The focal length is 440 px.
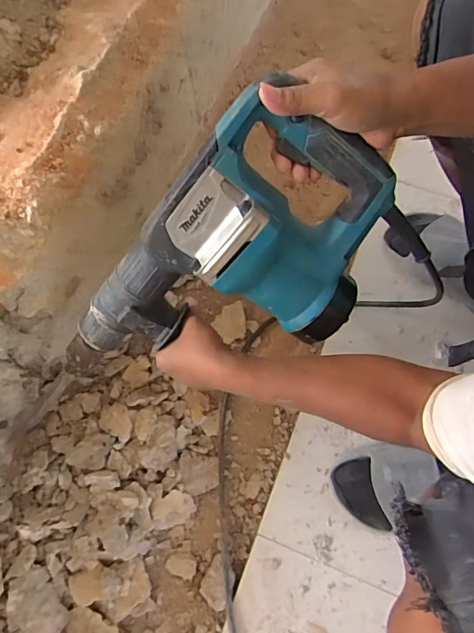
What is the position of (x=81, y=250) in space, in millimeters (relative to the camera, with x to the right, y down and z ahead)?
(-207, -87, 591)

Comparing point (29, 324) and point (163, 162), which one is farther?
point (163, 162)

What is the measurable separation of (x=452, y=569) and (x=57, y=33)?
2.251 ft

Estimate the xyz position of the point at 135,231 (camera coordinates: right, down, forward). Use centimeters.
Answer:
(-16.3, -13.7, 71.2)

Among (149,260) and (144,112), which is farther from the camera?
(144,112)

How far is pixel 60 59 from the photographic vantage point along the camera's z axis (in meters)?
0.551

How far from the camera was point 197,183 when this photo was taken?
15.77 inches

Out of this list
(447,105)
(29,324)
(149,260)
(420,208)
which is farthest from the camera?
(420,208)

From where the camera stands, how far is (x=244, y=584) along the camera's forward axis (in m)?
0.594

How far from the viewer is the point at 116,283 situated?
0.478 m

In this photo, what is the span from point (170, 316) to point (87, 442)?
9.43 inches

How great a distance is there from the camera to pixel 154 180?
724 millimetres

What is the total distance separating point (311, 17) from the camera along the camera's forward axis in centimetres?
89.6

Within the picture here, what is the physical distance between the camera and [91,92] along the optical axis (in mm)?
540

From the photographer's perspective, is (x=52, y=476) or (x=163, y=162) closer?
(x=52, y=476)

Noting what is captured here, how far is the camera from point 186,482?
0.636 meters

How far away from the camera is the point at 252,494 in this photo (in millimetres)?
646

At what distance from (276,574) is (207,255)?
443mm

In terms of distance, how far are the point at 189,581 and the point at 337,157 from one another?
0.573m

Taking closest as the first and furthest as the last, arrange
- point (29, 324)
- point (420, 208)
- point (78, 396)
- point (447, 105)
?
point (447, 105) → point (29, 324) → point (78, 396) → point (420, 208)

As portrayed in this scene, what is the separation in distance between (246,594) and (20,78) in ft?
2.359

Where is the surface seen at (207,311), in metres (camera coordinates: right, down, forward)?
(-0.048, -0.008, 0.723)

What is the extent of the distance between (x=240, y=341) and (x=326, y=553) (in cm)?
32.2
